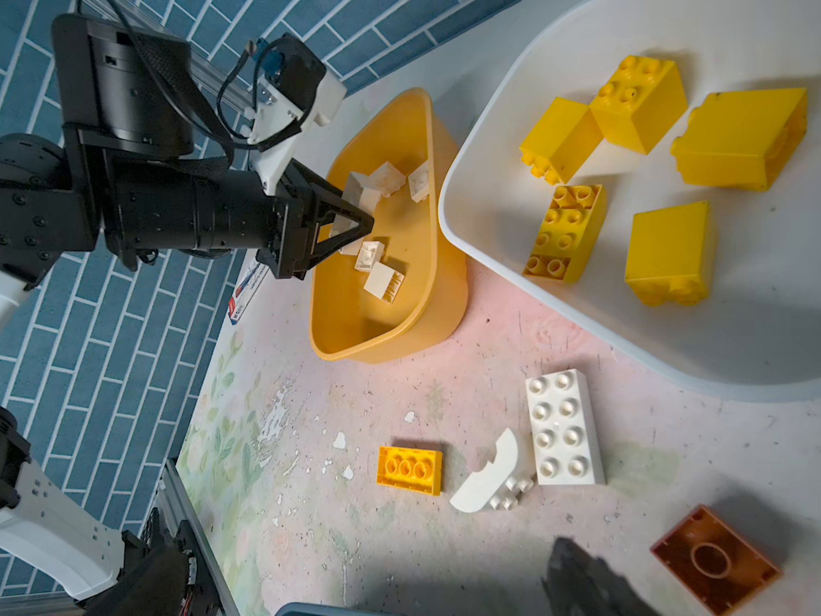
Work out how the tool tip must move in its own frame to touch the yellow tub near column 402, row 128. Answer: Right by 5.2 centimetres / up by 10.3 centimetres / forward by 38.8 centimetres
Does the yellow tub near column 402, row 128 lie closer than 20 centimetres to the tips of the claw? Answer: No
